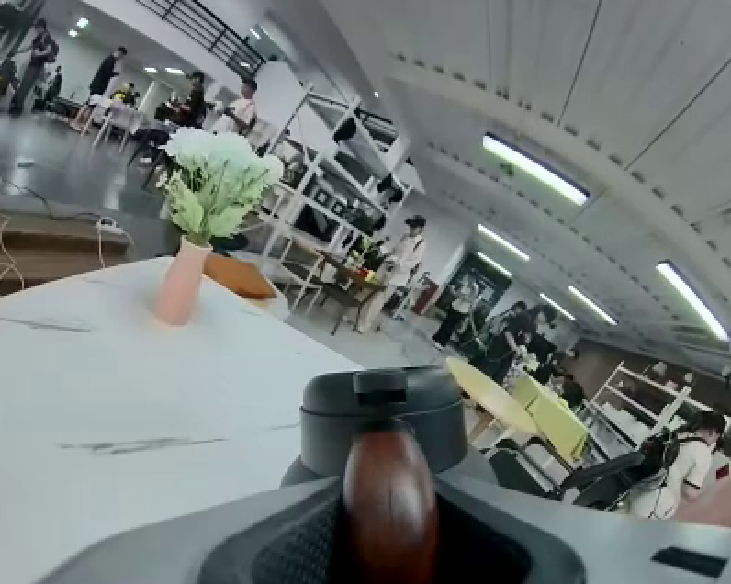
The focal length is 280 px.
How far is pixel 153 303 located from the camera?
401 millimetres

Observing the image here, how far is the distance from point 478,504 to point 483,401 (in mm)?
1270

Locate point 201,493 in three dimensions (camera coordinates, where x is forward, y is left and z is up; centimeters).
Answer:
(19.3, 15.6, -17.7)

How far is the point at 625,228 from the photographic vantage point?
99.55 inches

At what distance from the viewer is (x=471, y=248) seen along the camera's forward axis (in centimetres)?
518.2

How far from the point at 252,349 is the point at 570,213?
428.2 cm

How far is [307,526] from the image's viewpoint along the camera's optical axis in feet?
0.21

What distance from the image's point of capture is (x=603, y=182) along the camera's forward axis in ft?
6.90

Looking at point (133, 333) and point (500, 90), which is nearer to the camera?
point (133, 333)

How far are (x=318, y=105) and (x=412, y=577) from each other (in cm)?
311.0

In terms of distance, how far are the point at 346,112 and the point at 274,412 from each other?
2574 mm

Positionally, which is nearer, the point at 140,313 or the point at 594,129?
the point at 140,313

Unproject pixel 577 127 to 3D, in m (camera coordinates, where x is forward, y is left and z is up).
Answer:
(1.948, -1.822, 1.542)

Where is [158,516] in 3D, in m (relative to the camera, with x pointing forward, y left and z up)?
(0.151, 0.174, -0.174)

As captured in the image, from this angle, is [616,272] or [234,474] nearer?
[234,474]

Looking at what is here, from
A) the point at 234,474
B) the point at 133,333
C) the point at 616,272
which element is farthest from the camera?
the point at 616,272

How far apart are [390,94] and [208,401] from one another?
13.115ft

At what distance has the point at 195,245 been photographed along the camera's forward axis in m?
0.37

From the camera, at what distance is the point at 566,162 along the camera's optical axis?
2452 mm

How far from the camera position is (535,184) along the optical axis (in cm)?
332.4

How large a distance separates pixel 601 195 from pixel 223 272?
3.70 meters

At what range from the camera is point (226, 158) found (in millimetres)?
357

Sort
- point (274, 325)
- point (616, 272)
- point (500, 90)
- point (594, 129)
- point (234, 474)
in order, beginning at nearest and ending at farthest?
point (234, 474)
point (274, 325)
point (594, 129)
point (500, 90)
point (616, 272)
